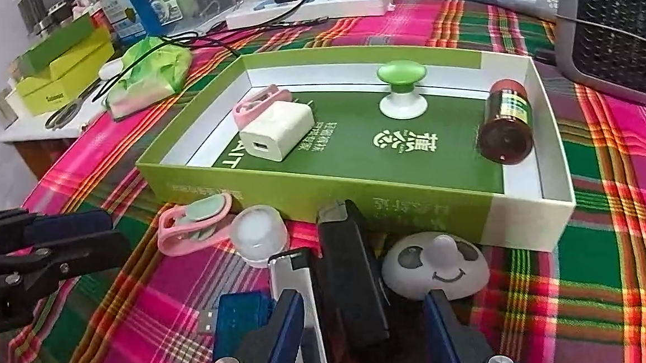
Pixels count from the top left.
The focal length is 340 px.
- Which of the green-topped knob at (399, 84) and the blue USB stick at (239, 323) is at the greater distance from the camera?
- the green-topped knob
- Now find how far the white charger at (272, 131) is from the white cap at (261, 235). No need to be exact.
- 8 cm
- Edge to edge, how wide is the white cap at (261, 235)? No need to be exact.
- 3 cm
